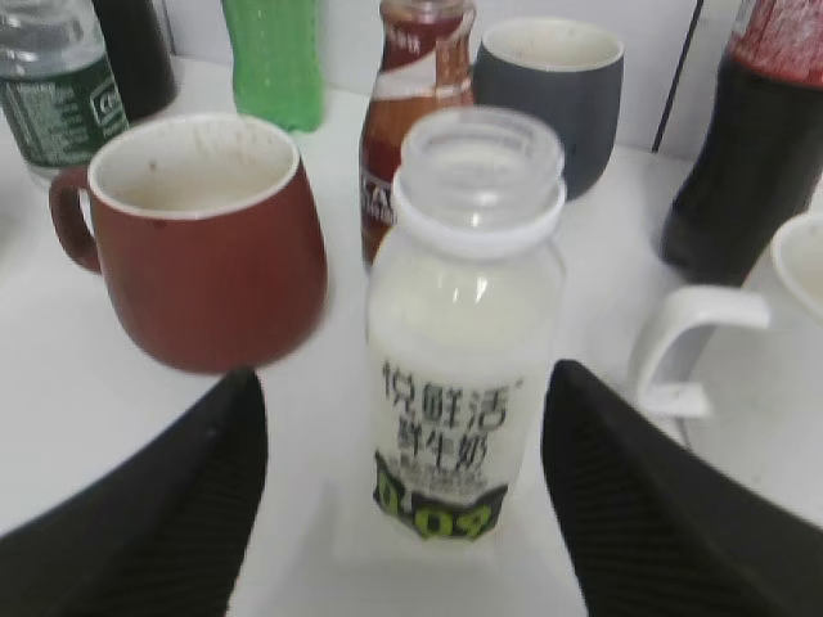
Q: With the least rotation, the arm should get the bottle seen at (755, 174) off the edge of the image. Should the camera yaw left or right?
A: Left.
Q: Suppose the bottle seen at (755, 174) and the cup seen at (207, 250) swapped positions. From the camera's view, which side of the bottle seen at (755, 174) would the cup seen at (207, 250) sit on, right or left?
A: Right.
